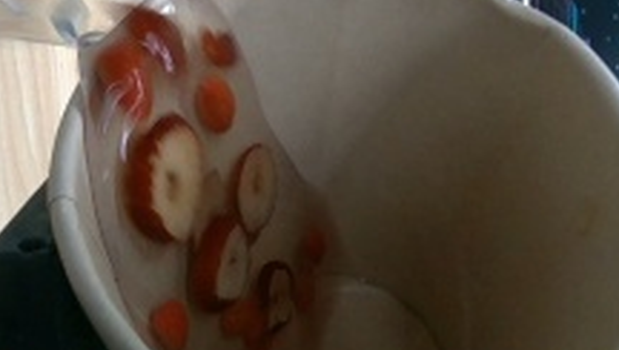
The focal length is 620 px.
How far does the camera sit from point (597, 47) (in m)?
1.741

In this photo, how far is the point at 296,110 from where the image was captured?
0.127 metres

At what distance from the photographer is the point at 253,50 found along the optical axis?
110 mm

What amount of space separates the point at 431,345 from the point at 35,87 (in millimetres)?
312

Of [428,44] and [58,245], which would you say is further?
[428,44]

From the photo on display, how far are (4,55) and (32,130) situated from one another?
0.158 ft

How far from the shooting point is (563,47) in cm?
9.1

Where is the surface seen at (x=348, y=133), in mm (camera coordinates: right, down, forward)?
(8, -9, 135)

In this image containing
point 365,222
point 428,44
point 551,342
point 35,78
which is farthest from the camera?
point 35,78

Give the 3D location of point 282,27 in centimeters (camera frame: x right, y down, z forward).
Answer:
(-0.5, -2.6, 10.9)

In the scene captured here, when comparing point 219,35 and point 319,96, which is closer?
point 219,35

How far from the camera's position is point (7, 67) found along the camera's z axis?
0.350m

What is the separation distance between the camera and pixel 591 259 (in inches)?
3.38

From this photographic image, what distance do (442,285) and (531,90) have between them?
0.190 ft

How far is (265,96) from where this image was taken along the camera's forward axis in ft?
0.395

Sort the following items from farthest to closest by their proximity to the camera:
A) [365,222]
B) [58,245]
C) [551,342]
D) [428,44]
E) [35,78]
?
[35,78], [365,222], [428,44], [551,342], [58,245]

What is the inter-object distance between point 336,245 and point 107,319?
100 millimetres

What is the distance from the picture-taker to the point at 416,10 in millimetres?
106

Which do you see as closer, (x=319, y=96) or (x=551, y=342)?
(x=551, y=342)

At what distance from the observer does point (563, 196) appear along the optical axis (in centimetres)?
9.3

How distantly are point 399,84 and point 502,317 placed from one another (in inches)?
1.82

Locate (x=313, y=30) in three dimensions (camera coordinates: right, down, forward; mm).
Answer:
(1, -26, 112)

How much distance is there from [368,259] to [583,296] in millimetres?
77
